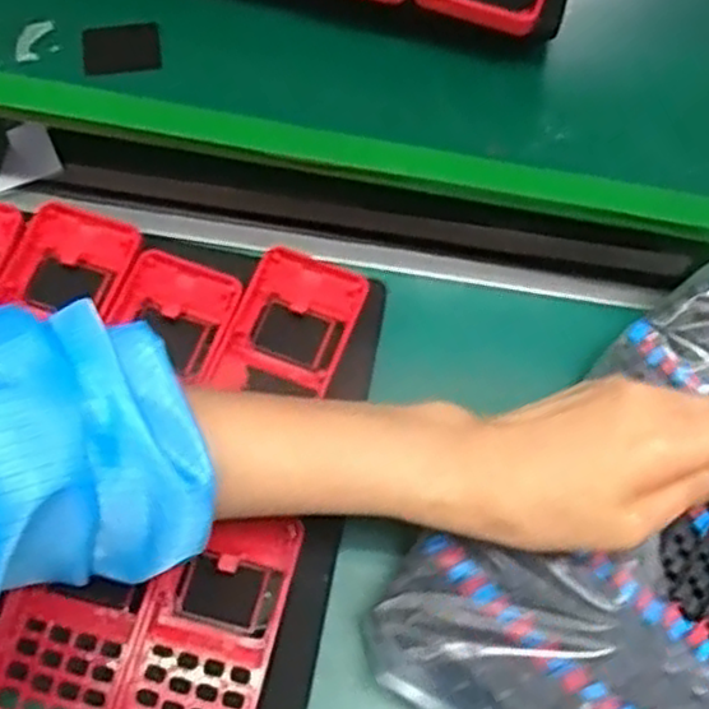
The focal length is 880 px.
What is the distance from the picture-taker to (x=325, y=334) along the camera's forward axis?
495 mm

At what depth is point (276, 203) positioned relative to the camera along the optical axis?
0.539 m

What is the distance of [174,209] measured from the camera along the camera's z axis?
539mm

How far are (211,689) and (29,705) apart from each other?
0.084m

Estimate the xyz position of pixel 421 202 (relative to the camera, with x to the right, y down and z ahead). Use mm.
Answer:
(41, -94, 543)

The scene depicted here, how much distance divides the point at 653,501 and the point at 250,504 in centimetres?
16.0

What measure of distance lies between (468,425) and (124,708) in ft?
0.684

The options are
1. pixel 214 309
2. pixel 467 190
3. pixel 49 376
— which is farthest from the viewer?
pixel 214 309

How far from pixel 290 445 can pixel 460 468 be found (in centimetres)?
6.9

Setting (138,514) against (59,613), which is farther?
(59,613)

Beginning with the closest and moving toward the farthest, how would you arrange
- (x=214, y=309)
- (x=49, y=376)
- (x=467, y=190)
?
1. (x=49, y=376)
2. (x=467, y=190)
3. (x=214, y=309)

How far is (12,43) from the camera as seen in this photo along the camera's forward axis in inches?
17.56

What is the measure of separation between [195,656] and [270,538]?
0.212ft

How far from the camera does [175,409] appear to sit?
0.343 metres

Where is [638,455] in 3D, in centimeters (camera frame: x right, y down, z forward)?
(10.9, 3.9, 34.1)

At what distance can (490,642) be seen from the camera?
38.7 centimetres

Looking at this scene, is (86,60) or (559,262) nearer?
(86,60)

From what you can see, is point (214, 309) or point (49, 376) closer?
point (49, 376)

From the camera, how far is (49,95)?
1.430 ft

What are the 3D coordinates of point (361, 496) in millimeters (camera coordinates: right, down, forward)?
(3, 56, 353)

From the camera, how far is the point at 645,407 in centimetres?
35.4

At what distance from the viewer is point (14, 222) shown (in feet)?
1.635

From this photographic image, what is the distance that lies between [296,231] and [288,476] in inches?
8.45
